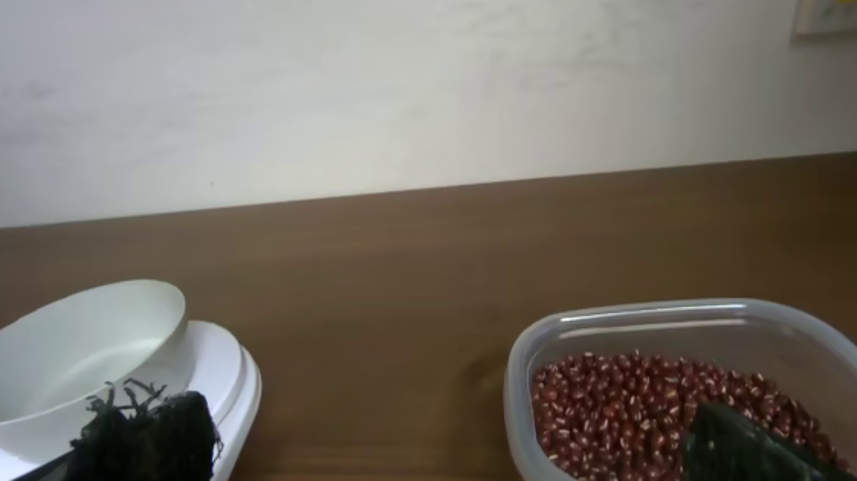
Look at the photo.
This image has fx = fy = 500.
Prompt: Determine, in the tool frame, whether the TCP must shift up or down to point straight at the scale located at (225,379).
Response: down

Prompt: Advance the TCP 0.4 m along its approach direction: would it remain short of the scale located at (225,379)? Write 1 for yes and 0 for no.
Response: 0

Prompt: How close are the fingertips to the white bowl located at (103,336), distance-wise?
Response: 0.336 m

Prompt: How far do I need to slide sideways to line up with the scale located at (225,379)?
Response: 0.146 m to the left

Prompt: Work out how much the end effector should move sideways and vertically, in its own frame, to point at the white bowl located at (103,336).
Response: 0.238 m to the left and 0.125 m down

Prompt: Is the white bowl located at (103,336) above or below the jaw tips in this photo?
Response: above

